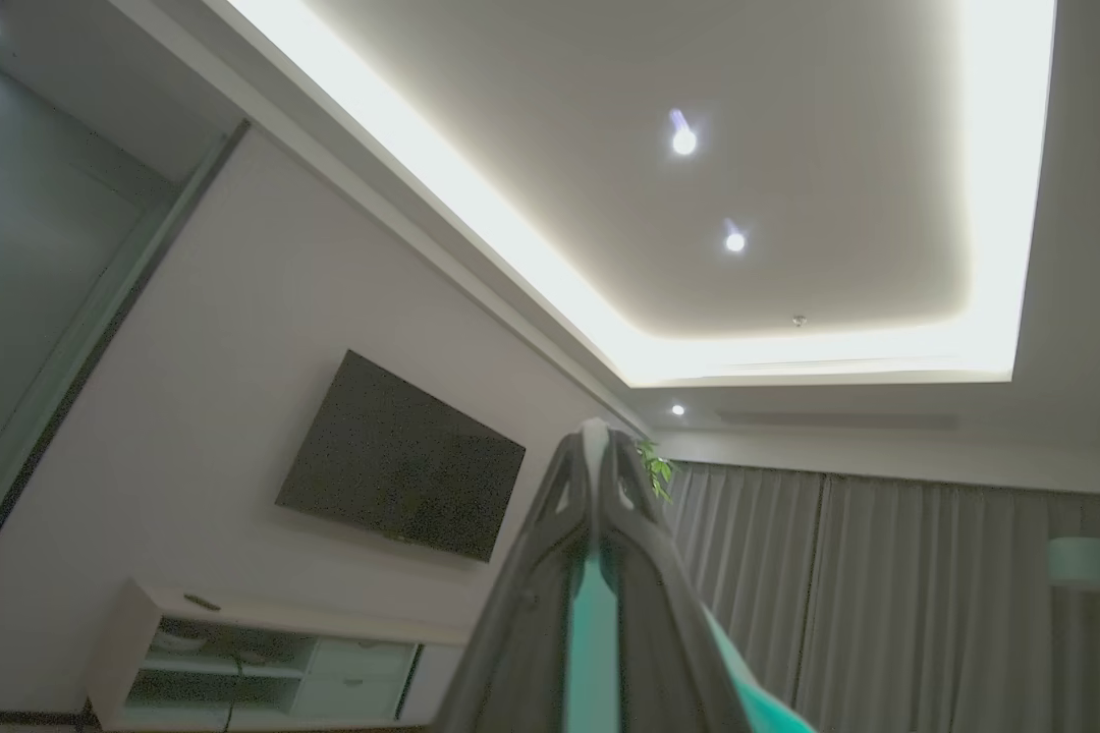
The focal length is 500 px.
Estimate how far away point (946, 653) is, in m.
2.73
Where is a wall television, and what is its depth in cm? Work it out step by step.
Pixel: (396, 457)
Edges: (379, 533), (441, 401)
Apparent size = √((441 − 379)² + (533 − 401)²) = 146 px
Real size ≈ 67.9 cm
Depth = focal length × real size / apparent size = 500 × 67.9 / 146 = 232.5 cm
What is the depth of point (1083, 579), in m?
2.21
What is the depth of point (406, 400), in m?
2.38
